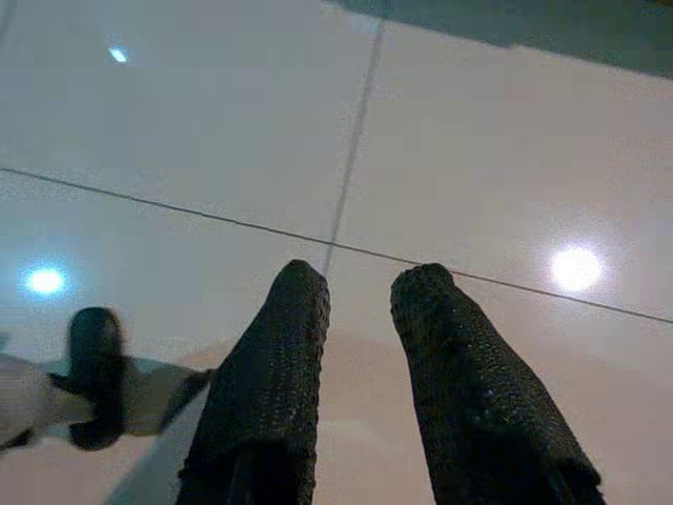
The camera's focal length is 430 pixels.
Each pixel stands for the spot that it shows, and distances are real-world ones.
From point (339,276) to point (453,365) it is 21.8 inches.
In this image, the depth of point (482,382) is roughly 2.5 inches.
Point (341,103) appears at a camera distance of 26.6 inches.
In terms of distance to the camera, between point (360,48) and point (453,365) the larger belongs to point (360,48).
